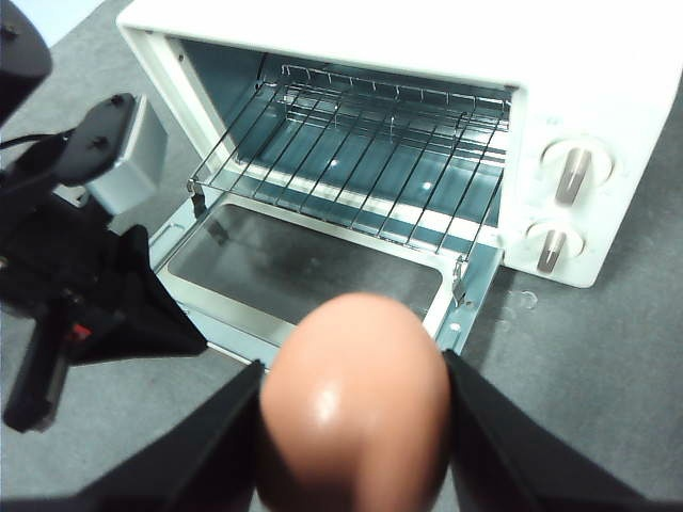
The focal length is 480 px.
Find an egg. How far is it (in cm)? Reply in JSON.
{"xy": [354, 404], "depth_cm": 8.6}
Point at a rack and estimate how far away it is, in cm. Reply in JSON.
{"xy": [395, 162], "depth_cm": 46.1}
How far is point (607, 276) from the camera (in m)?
0.389
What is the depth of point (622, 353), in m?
0.354
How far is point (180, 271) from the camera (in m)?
0.469
